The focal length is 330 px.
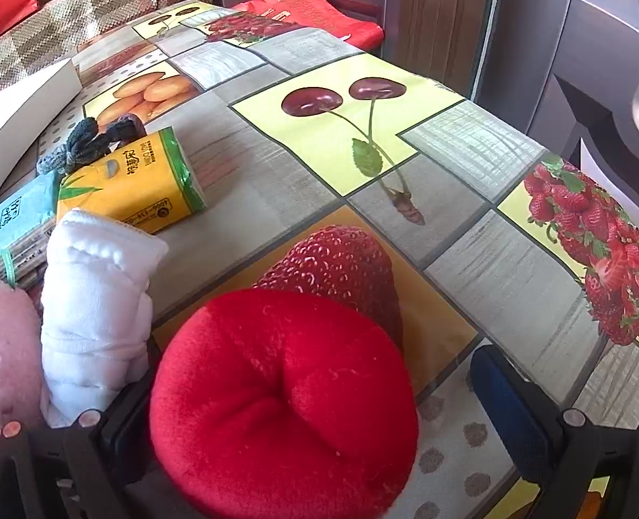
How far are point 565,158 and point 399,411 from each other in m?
0.466

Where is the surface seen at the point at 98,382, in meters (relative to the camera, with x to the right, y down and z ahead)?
(-0.064, 0.036, 0.075)

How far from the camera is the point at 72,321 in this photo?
2.98 inches

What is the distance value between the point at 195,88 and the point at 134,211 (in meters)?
0.147

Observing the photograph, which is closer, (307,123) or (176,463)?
(176,463)

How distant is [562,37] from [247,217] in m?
0.415

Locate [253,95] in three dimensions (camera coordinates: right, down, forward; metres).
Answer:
(-0.046, -0.112, 0.204)

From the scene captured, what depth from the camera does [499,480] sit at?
8.0 cm

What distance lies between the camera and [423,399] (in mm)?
99

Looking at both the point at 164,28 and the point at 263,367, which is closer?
the point at 263,367

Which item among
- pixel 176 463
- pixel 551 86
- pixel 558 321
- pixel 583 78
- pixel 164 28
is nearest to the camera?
pixel 176 463

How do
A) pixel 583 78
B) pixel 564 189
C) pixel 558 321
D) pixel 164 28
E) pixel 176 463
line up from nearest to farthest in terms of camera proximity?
pixel 176 463 → pixel 558 321 → pixel 564 189 → pixel 583 78 → pixel 164 28

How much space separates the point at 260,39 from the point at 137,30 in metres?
0.276

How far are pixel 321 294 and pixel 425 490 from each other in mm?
79

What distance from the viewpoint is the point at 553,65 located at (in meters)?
0.280

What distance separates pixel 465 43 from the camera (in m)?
0.268

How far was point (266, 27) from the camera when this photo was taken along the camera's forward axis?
0.922 ft

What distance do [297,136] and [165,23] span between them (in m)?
0.390

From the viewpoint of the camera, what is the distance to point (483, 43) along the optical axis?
0.257 meters

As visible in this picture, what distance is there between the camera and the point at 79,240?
8.1 centimetres

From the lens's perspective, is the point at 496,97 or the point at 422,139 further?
the point at 496,97

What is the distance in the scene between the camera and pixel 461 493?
0.080m

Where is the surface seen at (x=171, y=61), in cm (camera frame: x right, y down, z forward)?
(-14.7, -19.3, 25.9)
